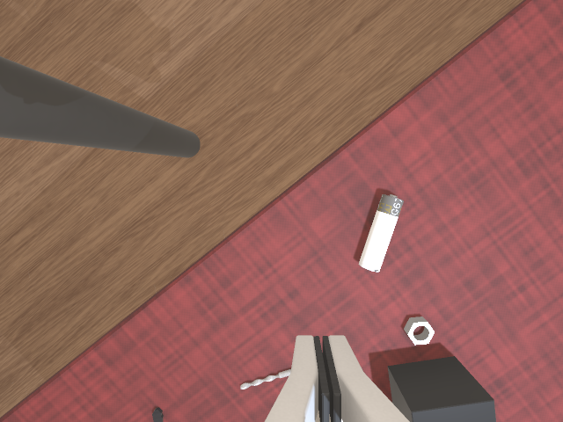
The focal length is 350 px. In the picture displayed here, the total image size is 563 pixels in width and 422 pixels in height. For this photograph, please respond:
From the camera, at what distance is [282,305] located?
24.6 centimetres

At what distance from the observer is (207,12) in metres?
1.119

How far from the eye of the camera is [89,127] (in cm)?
51.7

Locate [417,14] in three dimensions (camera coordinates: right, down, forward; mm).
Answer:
(434, -628, 1113)

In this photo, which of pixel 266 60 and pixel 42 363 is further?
pixel 42 363

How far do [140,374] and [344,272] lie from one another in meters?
0.165

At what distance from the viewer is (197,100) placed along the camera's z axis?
1153mm

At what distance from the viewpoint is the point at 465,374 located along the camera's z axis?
0.744 ft

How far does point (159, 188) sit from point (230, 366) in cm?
102.9

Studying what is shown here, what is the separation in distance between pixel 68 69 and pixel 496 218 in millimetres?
1329

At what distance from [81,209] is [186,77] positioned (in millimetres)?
577

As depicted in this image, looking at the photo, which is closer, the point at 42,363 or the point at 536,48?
the point at 536,48

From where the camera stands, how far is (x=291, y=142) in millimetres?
1166

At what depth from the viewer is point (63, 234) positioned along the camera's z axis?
1213mm

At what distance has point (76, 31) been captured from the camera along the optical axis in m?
1.131

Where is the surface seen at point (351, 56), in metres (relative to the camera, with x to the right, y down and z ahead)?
(0.227, -0.501, 1.131)

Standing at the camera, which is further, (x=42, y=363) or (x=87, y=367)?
(x=42, y=363)
